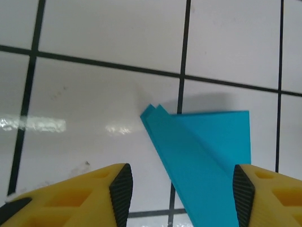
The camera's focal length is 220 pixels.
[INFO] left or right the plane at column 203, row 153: Right.
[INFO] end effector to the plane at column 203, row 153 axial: 56 mm.
